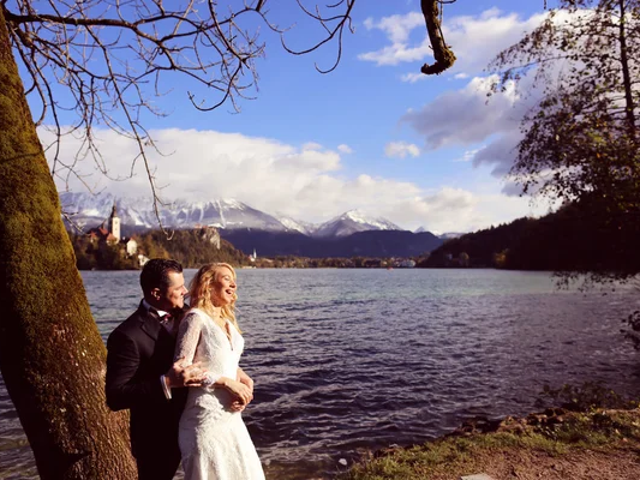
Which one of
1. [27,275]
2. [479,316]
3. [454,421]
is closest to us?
[27,275]

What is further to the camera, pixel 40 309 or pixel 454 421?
pixel 454 421

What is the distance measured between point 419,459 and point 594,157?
8125mm

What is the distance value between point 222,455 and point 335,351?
16.9 m

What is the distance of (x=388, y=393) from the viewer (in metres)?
13.0

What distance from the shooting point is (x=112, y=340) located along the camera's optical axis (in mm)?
3149

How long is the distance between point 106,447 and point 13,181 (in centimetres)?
187

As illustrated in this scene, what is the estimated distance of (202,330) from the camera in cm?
324

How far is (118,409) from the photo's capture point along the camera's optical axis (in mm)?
3172

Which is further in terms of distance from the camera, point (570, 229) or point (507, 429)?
point (570, 229)

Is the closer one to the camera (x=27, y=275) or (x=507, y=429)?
(x=27, y=275)

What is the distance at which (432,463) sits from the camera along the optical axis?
635cm

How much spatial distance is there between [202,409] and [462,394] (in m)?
11.0

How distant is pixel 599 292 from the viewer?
5172cm

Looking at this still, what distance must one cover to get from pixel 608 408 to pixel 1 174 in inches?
409

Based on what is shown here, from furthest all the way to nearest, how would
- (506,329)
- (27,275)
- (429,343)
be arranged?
(506,329)
(429,343)
(27,275)

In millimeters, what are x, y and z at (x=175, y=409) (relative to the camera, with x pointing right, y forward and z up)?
(-976, 3270, -1150)

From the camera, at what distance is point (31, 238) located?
124 inches

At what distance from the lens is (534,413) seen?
32.4ft

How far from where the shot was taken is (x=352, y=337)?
76.8ft

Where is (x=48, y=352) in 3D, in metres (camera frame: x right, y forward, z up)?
(-1.73, 3.09, -0.72)

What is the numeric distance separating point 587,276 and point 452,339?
27.4ft

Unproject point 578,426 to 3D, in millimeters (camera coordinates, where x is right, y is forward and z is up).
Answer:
(4013, 7467, -2902)
